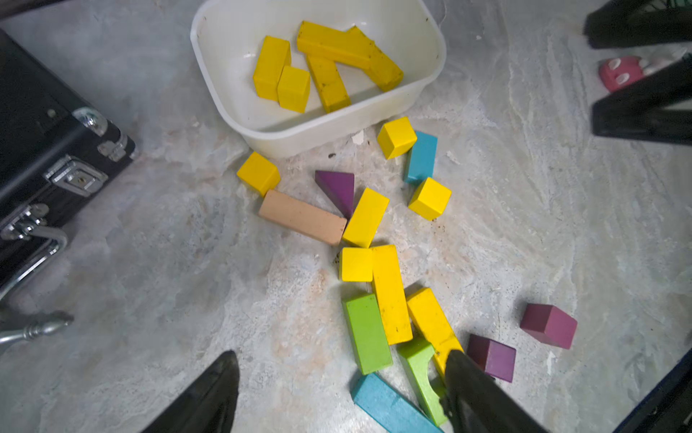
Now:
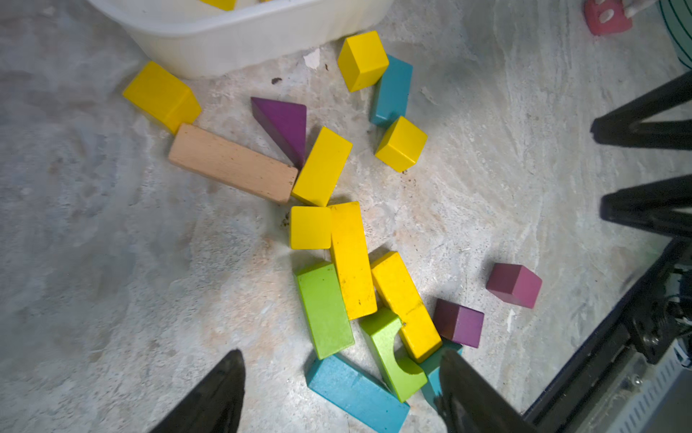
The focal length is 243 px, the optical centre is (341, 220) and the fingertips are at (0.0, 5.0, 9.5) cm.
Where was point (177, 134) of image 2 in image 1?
[265, 196]
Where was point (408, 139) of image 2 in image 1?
[434, 194]
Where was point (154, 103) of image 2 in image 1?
[254, 178]
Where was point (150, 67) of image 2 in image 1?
[254, 156]
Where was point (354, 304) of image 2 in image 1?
[392, 331]
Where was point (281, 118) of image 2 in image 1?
[336, 183]
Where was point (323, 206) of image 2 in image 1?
[366, 248]
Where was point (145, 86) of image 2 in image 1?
[250, 167]
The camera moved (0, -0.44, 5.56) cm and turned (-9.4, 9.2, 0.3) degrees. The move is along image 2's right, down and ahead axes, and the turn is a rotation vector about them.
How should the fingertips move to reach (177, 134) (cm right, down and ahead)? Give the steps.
In image 1: (265, 196)
Lens distortion: small
Corrected for the turn = (265, 196) rotated by (9.4, -9.2, -0.3) degrees = (216, 152)
Shift in x = 216 − 177 = 39 px
Pixels from centre = 216 − 341 = -125 px
Depth = (focal length × move right − pixels from centre × move ahead) ÷ shift = (243 × 0 − (-125) × 5.56) ÷ 39 = (0 − (-695)) ÷ 39 = 695 ÷ 39 = 17.8 cm
Right of the camera ≈ -12.0 cm
Down from the camera ≈ -6.0 cm
From the fingertips = (right, down, depth) − fingertips = (-12.0, -6.0, 17.8) − (0.0, 5.0, 9.5) = (-12.0, -11.0, 8.3) cm
Is that point where the fingertips would close? no
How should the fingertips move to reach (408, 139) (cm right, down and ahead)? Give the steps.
In image 1: (434, 194)
Lens distortion: small, but non-square pixels can throw off triangulation
Depth ≈ 20.8 cm
Right of the camera ≈ 5.7 cm
Down from the camera ≈ -6.5 cm
From the fingertips = (right, down, depth) − fingertips = (5.7, -6.5, 20.8) − (0.0, 5.0, 9.5) = (5.7, -11.5, 11.3) cm
Is that point where the fingertips would close? no
